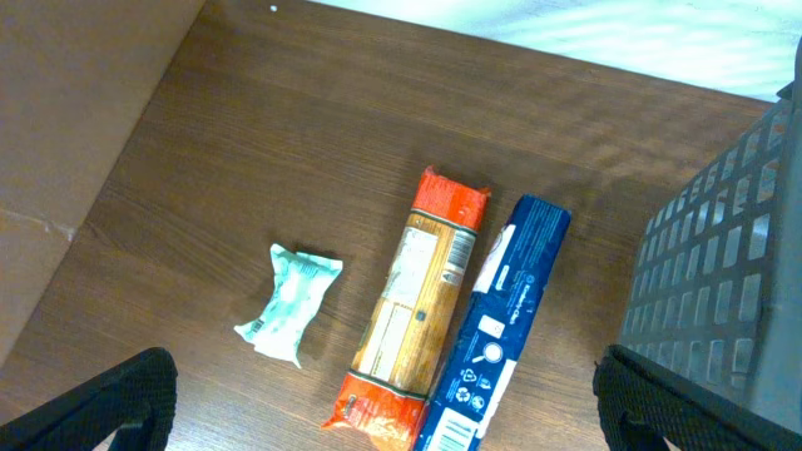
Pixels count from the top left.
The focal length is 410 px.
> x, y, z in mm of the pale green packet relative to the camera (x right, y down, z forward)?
-104, 52, 448
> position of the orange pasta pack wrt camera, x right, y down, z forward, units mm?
-11, 148, 408
